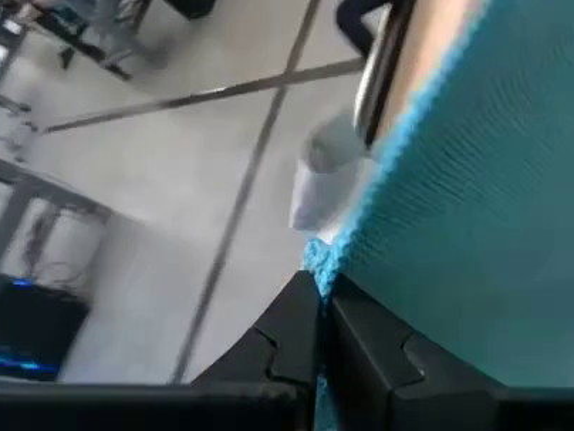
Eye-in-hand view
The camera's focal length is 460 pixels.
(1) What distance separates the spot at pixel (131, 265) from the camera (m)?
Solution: 2.46
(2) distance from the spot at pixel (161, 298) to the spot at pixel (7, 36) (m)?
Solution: 3.52
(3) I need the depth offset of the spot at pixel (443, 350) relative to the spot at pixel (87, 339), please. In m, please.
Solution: -2.41
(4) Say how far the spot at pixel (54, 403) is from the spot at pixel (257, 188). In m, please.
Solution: 1.98
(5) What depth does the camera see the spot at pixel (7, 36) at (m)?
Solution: 4.21
